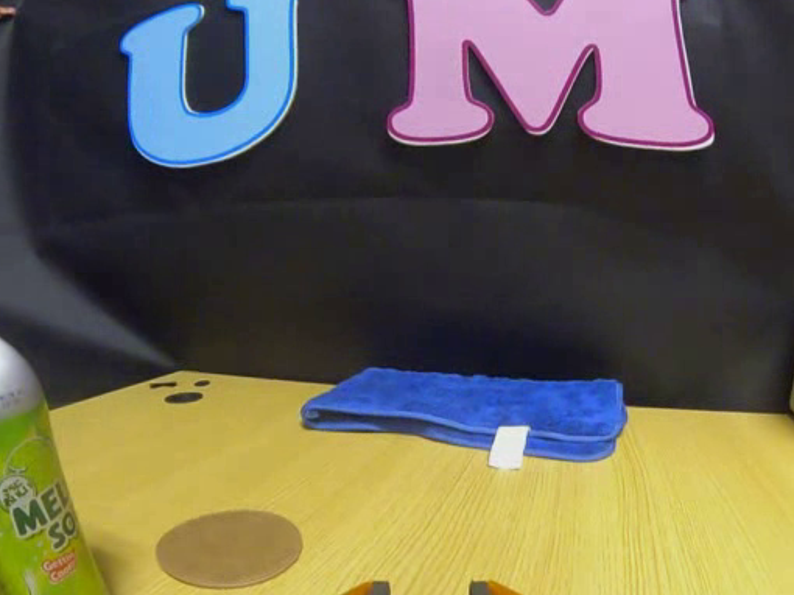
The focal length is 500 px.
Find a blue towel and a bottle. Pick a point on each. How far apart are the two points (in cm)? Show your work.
Blue towel: pixel (447, 408), depth ≈ 58.5 cm
Bottle: pixel (25, 567), depth ≈ 14.6 cm
Difference in the image plane ≈ 20.3 cm
Depth difference = 58.5 - 14.6 = 43.9 cm
Distance = √(difference in the image plane² + depth difference²) = √(20.3² + 43.9²) = 48.4 cm
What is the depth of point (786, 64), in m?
0.366
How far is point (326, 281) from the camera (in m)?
0.658
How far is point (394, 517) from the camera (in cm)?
35.6
